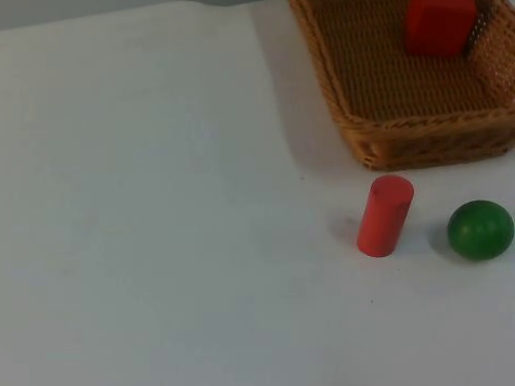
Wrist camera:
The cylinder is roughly 2.8 centimetres across.
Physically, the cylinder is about 6.5 centimetres in length.
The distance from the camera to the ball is 48.3 centimetres.
